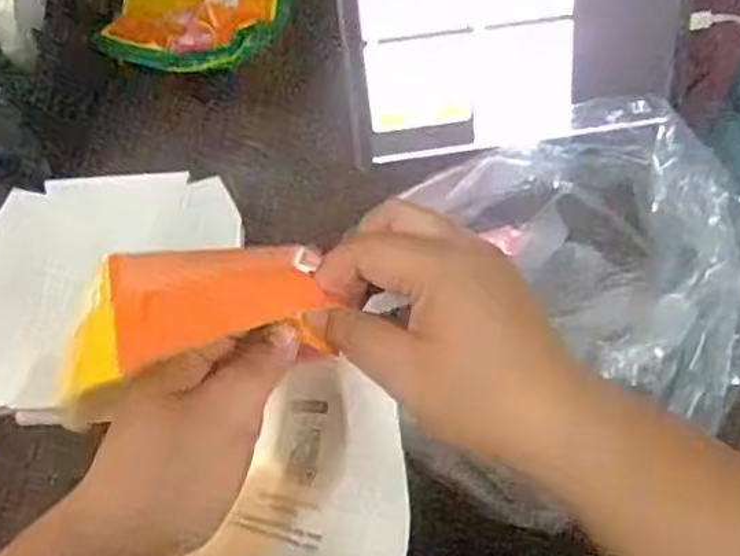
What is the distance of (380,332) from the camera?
30.0 cm

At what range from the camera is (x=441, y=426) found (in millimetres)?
297

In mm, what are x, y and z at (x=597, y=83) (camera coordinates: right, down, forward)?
(172, -146, 606)

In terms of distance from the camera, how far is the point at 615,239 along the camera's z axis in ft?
1.976

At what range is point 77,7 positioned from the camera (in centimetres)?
64.7

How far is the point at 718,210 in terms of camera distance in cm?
55.0

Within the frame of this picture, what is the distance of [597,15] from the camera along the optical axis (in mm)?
586

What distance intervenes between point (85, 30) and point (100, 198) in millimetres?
146

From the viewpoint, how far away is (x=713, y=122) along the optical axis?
65.9cm

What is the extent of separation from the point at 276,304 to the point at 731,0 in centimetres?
56.0

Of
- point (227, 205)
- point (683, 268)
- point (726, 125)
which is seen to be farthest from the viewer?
point (726, 125)

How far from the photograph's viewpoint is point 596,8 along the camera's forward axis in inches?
23.00

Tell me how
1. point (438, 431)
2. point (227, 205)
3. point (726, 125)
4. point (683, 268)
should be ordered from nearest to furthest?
point (438, 431), point (683, 268), point (227, 205), point (726, 125)

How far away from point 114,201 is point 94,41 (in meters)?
0.137

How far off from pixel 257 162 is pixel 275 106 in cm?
4.5

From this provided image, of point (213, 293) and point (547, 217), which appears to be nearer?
point (213, 293)

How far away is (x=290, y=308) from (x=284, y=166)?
33.4 cm

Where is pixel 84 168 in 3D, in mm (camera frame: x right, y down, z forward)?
(-224, -86, 646)

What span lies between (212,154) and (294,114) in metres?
0.074

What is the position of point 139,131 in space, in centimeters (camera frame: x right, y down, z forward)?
(-18.2, -11.5, 64.8)

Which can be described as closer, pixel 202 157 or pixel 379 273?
pixel 379 273

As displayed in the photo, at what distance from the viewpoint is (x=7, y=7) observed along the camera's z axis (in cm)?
57.4

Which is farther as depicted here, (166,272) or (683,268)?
(683,268)
